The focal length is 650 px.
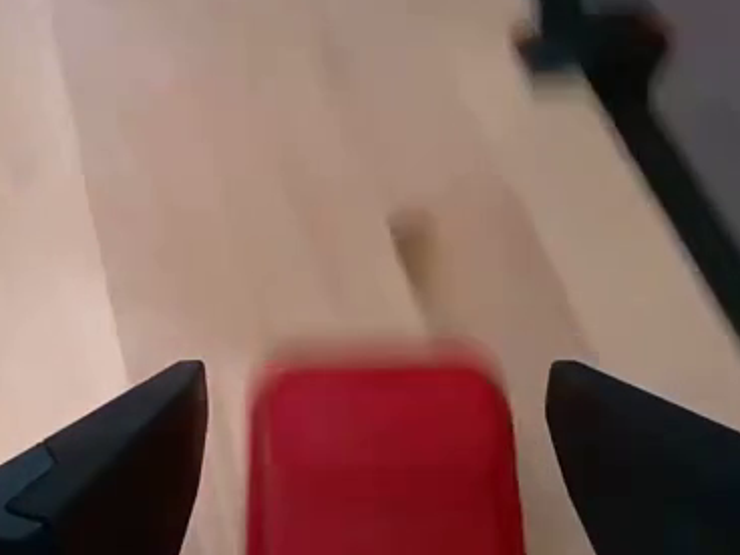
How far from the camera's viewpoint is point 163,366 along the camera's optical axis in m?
0.199

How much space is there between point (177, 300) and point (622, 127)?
17.1cm

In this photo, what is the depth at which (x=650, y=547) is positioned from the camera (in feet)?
0.268

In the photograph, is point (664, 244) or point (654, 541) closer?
point (654, 541)

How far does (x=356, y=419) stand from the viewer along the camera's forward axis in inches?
4.53

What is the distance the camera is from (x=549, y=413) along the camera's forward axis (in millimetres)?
110

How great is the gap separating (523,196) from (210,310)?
0.378ft

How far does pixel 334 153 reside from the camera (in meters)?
0.236

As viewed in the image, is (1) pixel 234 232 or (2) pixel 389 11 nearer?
(1) pixel 234 232

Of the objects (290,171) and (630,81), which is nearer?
(290,171)

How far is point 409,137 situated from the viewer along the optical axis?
24.0 cm

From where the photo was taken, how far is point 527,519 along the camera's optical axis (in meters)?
0.189

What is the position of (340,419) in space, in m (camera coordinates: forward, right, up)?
(0.115, -0.005, -0.025)

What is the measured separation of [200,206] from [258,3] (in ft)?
0.316

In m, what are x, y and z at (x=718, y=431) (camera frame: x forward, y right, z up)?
(0.082, 0.042, -0.019)

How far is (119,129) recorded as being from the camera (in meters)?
0.234

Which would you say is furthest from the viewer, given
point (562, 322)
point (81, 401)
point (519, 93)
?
point (519, 93)

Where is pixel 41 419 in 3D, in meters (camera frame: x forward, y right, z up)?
(0.190, -0.100, -0.043)

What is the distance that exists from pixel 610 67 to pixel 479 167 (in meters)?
0.070

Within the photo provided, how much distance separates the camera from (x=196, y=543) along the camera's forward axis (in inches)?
7.06

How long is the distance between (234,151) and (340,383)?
0.456 ft

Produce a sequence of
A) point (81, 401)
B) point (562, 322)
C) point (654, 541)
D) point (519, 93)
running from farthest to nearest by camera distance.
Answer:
point (519, 93) → point (562, 322) → point (81, 401) → point (654, 541)

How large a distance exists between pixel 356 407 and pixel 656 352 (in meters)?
0.134
